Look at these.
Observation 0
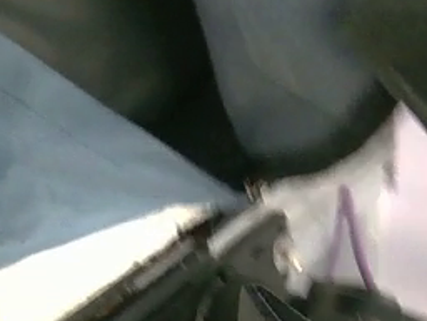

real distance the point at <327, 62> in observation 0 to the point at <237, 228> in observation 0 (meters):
0.322
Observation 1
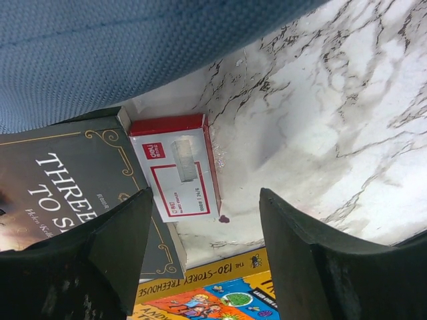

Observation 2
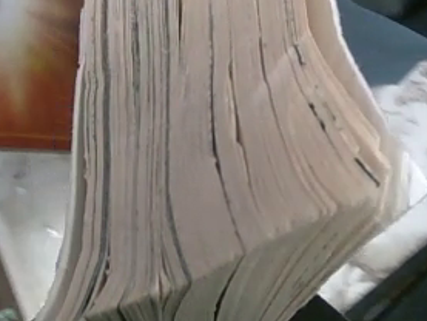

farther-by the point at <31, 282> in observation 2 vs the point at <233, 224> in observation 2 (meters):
0.235
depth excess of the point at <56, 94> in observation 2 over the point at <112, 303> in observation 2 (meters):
0.234
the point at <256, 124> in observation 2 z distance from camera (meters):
0.073
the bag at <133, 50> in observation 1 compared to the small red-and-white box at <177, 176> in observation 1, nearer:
bag
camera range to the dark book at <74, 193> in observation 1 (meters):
0.159
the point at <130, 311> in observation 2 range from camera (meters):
0.068
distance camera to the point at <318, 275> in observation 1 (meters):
0.064
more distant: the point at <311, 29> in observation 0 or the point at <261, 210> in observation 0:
point at <261, 210> in observation 0
